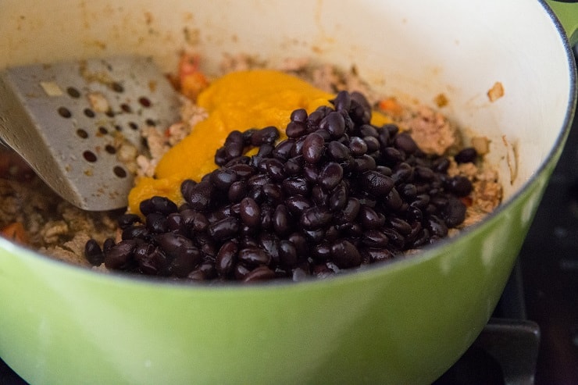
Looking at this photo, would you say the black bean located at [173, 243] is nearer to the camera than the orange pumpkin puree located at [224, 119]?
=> Yep
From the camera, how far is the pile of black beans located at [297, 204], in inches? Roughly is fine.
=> 13
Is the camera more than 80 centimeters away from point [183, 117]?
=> Nope
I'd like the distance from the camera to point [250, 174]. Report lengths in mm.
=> 355
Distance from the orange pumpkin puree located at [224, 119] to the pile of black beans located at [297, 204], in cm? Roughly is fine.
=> 9
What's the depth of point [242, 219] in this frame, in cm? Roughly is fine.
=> 34
